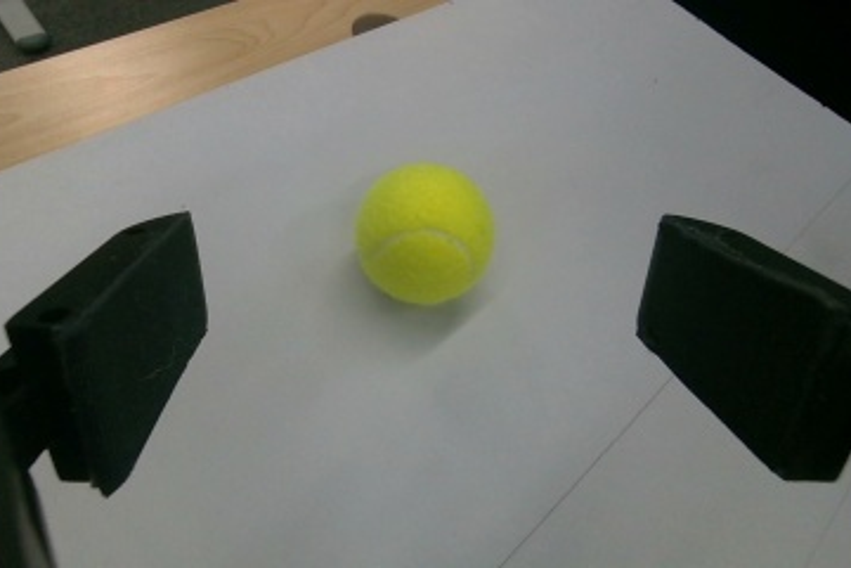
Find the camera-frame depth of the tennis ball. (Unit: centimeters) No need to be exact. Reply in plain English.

22 cm from the camera.

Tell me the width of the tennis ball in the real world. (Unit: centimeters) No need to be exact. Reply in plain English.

About 6 cm.

